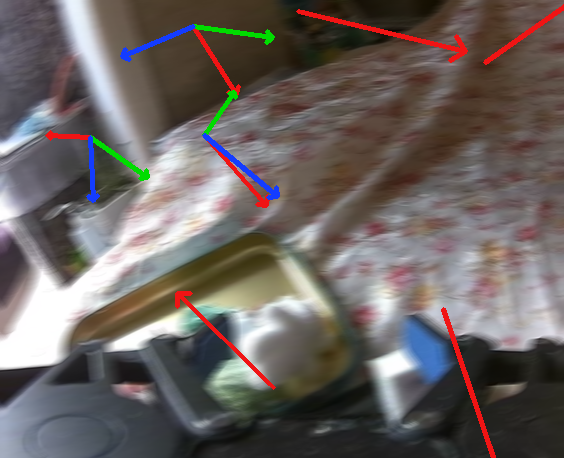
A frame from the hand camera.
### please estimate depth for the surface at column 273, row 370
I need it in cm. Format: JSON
{"estimate_cm": 25.4}

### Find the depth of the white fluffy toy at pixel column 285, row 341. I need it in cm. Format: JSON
{"estimate_cm": 27.3}

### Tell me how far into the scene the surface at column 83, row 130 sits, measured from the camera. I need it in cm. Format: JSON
{"estimate_cm": 86.1}

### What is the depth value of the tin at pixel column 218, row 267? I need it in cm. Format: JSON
{"estimate_cm": 42.2}

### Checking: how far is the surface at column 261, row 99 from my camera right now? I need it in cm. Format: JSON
{"estimate_cm": 55.0}

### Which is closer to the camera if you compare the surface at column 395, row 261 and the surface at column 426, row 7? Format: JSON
{"estimate": "surface at column 395, row 261"}

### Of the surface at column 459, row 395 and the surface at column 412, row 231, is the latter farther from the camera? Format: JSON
{"estimate": true}

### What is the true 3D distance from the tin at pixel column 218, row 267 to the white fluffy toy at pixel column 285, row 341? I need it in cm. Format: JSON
{"estimate_cm": 17.4}

